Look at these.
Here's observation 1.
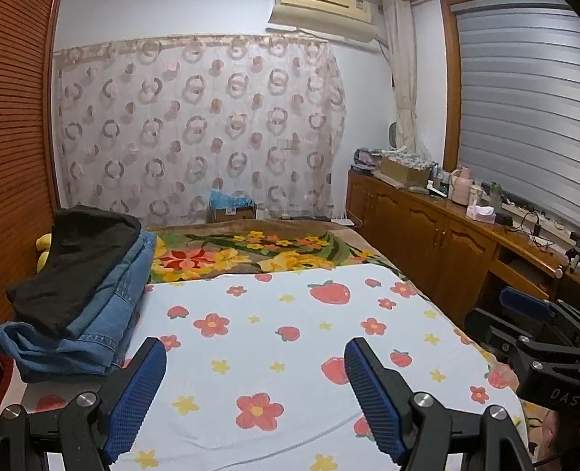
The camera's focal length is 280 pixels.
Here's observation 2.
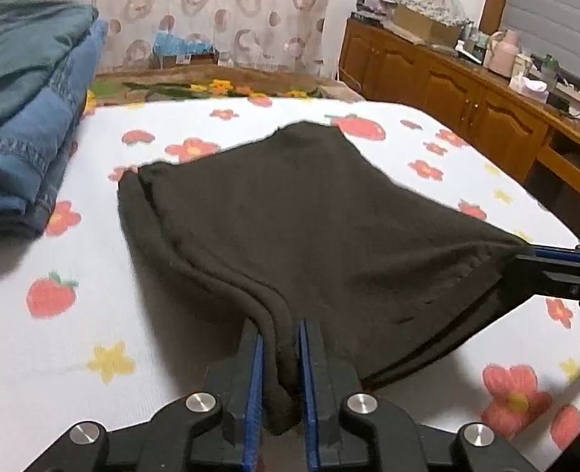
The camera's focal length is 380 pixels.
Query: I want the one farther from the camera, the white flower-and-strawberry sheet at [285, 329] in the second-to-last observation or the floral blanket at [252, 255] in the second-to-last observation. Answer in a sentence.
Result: My answer is the floral blanket.
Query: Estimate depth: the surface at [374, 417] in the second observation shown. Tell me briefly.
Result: About 0.07 m.
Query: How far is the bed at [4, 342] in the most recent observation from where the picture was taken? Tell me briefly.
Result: 0.16 m from the camera.
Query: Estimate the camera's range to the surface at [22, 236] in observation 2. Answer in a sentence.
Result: The depth is 0.22 m.
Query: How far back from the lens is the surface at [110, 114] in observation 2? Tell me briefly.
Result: Somewhere near 0.39 m.
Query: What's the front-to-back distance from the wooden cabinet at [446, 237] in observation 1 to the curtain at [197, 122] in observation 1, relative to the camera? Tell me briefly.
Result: Roughly 0.46 m farther from the camera.
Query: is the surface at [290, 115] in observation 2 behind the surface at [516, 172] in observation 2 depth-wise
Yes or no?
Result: No.
